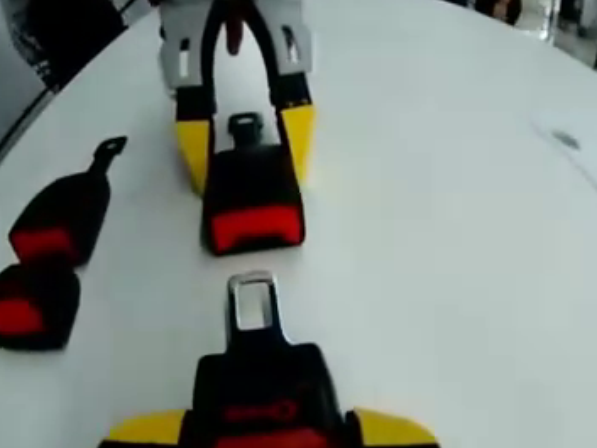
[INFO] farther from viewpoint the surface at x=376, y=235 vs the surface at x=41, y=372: The surface at x=376, y=235
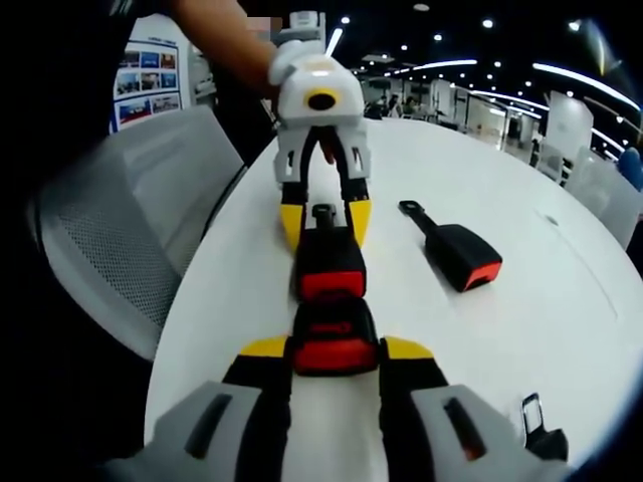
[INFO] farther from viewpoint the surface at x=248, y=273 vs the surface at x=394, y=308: The surface at x=248, y=273
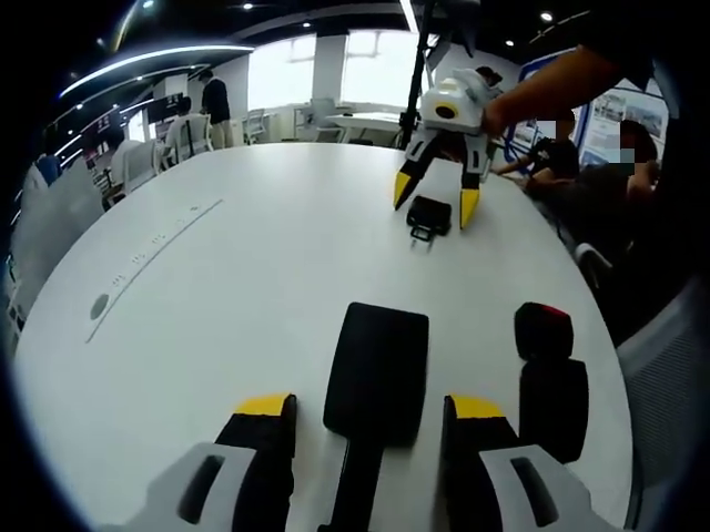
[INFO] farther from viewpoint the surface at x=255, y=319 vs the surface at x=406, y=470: The surface at x=255, y=319
